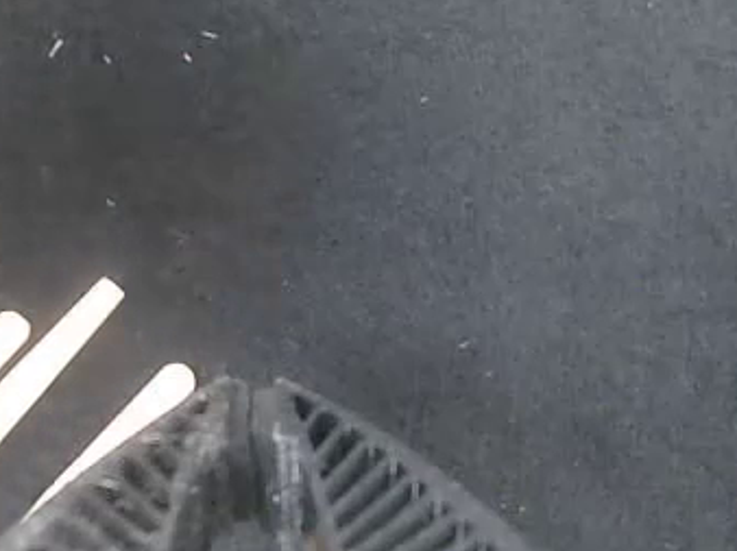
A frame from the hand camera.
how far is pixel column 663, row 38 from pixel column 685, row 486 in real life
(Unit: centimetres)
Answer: About 8.4 cm apart.
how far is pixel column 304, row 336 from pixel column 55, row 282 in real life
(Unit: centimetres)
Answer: About 4.1 cm apart.
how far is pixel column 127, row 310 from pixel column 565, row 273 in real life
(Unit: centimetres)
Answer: About 7.5 cm apart.
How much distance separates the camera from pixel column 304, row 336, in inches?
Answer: It's 6.4 in away.
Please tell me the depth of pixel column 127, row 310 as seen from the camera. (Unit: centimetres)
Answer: The depth is 15.8 cm.
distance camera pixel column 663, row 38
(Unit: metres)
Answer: I'd estimate 0.191 m.
